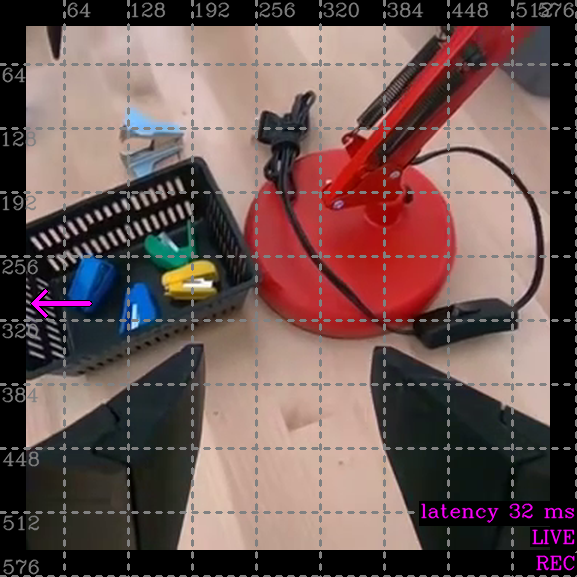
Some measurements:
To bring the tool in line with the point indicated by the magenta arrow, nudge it left.
